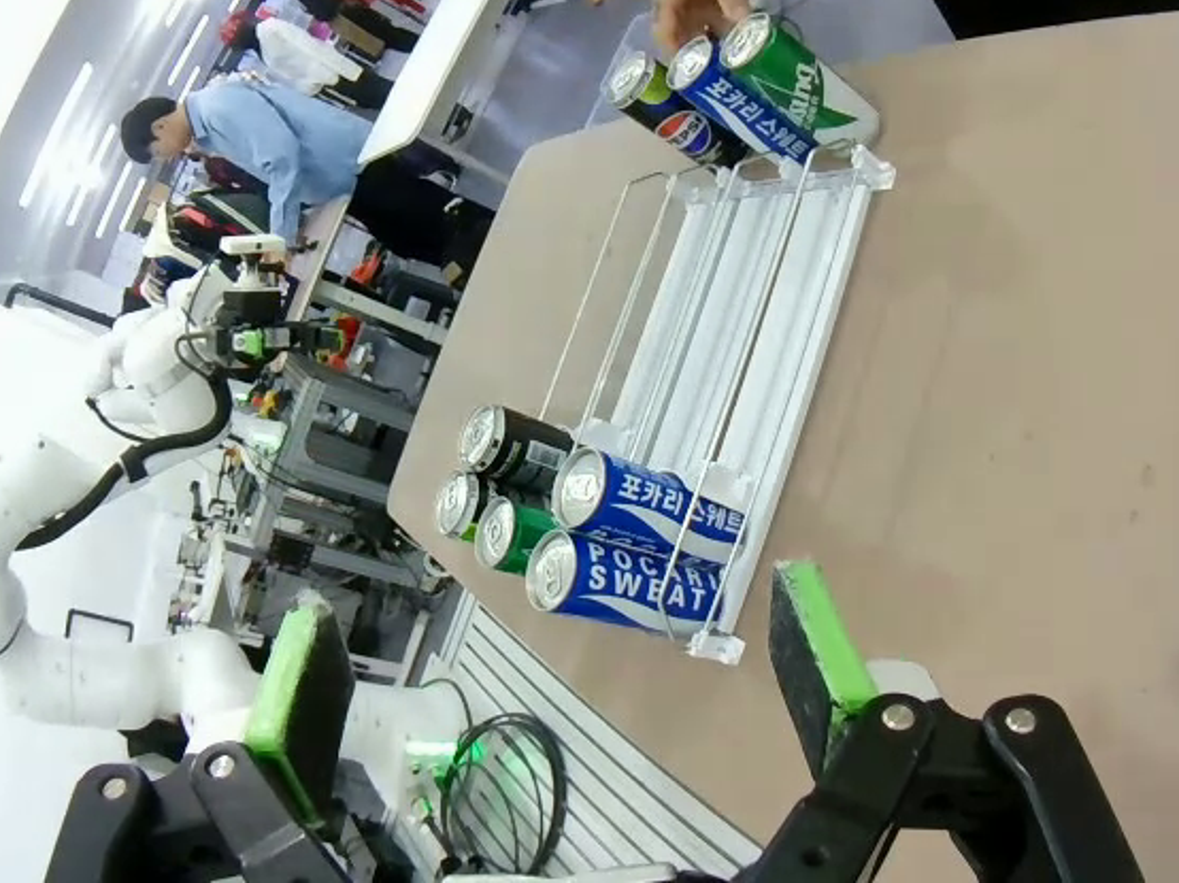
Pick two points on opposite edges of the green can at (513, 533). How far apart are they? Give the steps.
Physical size ≈ 4.8 cm
Edges: (501, 572), (523, 507)
Size in pixels = √((523 − 501)² + (572 − 507)²) = 69 px
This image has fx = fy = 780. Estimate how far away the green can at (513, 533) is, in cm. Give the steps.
Distance from the camera = focal length × physical size / size in pixels = 780 × 4.8 / 69 = 54.3 cm
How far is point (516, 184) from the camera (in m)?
1.11
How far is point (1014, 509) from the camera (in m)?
0.39
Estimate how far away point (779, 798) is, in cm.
44.0
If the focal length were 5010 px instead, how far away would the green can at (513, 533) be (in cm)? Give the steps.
Distance from the camera = focal length × physical size / size in pixels = 5010 × 4.8 / 69 = 348.5 cm
